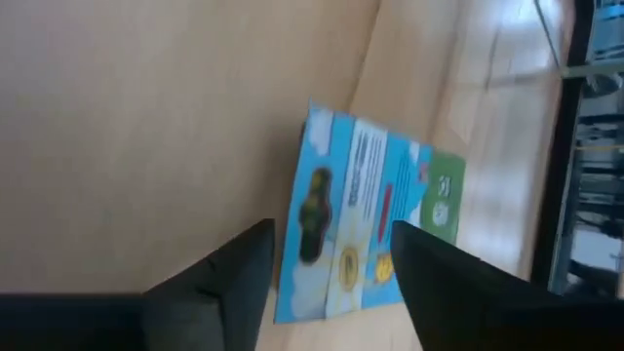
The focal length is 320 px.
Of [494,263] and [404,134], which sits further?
[494,263]

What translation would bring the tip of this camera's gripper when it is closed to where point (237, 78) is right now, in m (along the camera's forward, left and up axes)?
(0.001, 0.036, 0.053)

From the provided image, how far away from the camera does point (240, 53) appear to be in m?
0.111

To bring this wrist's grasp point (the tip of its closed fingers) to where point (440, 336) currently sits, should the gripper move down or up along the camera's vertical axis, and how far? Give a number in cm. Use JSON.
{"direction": "down", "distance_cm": 2.0}

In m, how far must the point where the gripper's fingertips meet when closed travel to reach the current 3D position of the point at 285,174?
0.034

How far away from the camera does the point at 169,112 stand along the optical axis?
9.6 cm

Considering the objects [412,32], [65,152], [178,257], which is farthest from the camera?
[412,32]

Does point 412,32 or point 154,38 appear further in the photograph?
point 412,32

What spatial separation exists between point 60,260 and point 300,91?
0.097m

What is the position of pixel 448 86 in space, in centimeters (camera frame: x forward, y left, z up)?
(21.6, -9.6, 6.3)

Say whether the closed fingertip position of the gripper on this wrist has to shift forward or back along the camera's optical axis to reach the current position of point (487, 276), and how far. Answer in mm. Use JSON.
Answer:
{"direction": "back", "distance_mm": 44}

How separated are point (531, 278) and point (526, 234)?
0.070 metres

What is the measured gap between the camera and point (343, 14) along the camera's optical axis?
0.143 m

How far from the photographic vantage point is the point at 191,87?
0.328ft

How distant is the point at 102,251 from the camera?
0.087 meters

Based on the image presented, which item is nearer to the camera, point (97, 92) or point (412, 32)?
point (97, 92)

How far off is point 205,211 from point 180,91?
39 millimetres

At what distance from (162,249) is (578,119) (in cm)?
53.3

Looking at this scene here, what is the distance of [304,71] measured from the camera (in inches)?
5.13

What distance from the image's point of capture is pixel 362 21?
0.499 feet

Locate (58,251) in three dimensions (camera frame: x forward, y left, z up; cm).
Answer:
(8.0, 6.4, -1.9)

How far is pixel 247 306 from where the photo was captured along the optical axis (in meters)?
0.075

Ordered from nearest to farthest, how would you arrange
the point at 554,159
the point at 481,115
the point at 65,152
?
the point at 65,152
the point at 481,115
the point at 554,159

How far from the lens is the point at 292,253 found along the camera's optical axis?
0.120 m

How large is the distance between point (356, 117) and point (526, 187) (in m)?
0.309

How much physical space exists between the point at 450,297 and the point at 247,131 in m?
0.083

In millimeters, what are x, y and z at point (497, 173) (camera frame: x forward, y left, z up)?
(293, -176, 5)
